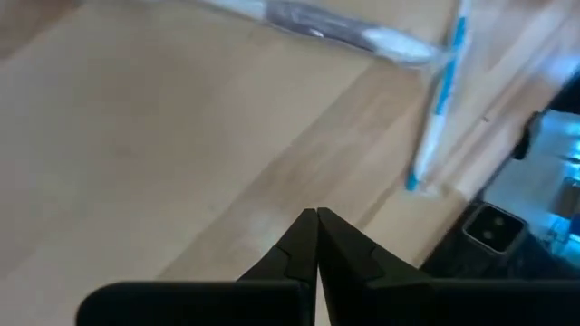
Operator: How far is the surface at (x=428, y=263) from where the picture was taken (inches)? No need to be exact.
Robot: About 12 in.
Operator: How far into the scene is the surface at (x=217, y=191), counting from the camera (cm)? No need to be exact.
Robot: Roughly 13 cm from the viewpoint.
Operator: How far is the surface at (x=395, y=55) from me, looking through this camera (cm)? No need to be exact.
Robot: Around 15 cm.
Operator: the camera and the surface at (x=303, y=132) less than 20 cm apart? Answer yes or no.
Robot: yes
